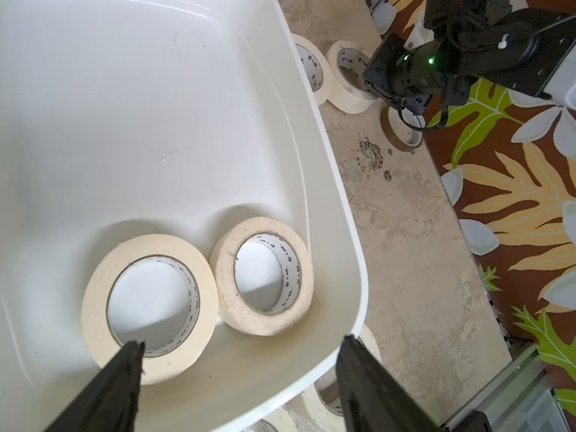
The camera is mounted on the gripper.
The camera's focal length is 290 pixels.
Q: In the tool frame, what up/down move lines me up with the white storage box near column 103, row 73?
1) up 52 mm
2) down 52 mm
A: 1)
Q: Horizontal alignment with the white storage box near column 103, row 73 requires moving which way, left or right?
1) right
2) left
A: 2)
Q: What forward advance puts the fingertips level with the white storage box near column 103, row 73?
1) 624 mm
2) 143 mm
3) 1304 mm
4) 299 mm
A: 4)
